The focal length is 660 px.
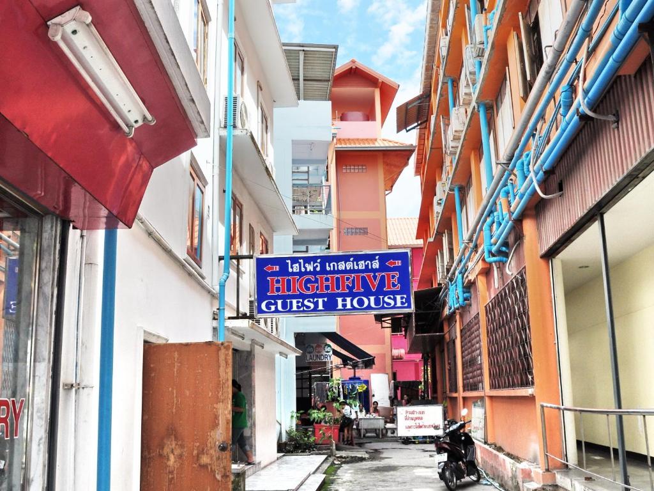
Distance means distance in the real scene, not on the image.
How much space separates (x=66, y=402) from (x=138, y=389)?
1473mm

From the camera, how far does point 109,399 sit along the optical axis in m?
5.26

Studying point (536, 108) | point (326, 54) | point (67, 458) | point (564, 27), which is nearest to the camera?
point (67, 458)

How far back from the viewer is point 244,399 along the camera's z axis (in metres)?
11.8

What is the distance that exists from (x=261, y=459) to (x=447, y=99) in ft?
33.1

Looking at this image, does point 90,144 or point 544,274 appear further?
point 544,274

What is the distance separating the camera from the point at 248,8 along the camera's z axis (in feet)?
42.0

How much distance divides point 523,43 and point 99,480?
25.1 feet

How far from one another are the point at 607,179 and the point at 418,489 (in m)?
7.26

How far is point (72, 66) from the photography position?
3.70m

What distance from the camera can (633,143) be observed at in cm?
555

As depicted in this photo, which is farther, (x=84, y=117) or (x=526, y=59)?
(x=526, y=59)

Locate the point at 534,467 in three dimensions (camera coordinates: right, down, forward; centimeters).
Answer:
(279, 298, 893)

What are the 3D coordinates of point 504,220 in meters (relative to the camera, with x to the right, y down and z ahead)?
(2.67, -0.37, 9.95)

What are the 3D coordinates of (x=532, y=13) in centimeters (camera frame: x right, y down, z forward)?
(286, -324, 924)

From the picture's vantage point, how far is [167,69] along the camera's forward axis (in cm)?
445

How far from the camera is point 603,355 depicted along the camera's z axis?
11.2 meters

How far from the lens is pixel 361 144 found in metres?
35.5

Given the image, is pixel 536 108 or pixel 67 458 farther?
pixel 536 108

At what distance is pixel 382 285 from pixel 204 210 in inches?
112

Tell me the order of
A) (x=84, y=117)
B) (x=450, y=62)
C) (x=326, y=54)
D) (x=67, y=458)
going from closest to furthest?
(x=84, y=117), (x=67, y=458), (x=450, y=62), (x=326, y=54)

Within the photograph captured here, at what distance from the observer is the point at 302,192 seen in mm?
24828

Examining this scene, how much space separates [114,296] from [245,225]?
797cm
